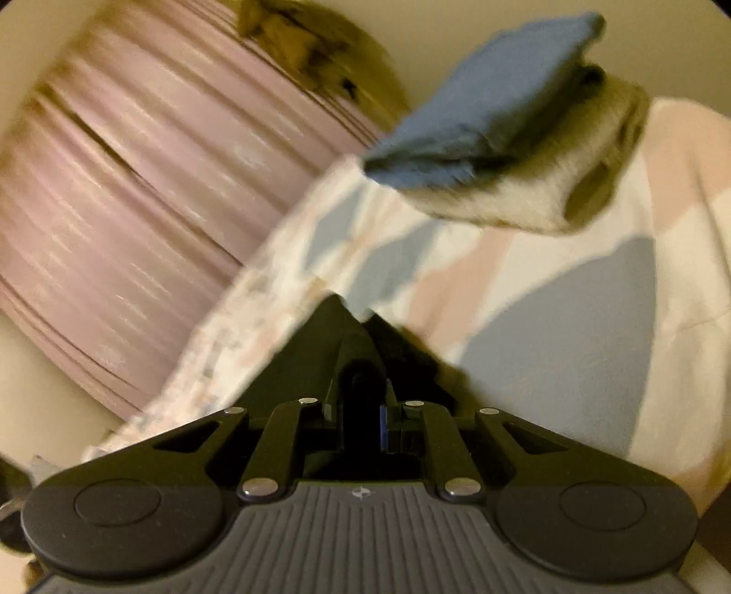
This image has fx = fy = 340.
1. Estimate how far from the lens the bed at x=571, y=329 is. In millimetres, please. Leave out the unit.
142
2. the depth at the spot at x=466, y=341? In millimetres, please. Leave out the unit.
206
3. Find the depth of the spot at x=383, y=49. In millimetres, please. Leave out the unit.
1504
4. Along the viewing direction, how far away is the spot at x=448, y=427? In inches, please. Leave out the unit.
3.2
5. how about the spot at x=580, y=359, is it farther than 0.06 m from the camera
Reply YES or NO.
YES
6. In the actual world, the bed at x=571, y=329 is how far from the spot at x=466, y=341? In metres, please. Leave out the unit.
0.074
